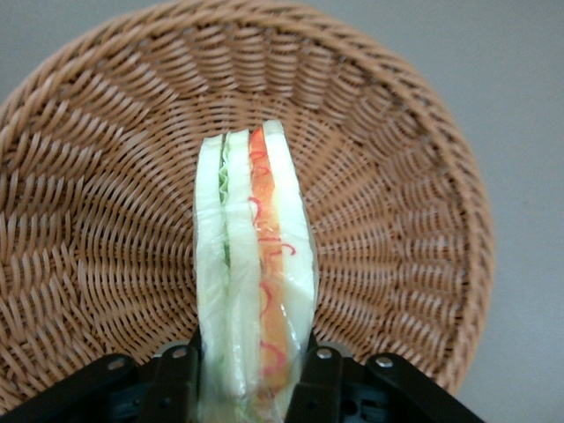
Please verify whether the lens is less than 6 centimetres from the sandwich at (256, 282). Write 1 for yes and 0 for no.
0
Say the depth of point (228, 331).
12.7 centimetres
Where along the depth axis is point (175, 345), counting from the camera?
12.5 centimetres
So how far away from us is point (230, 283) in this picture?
13.3 centimetres
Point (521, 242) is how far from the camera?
26.2 centimetres
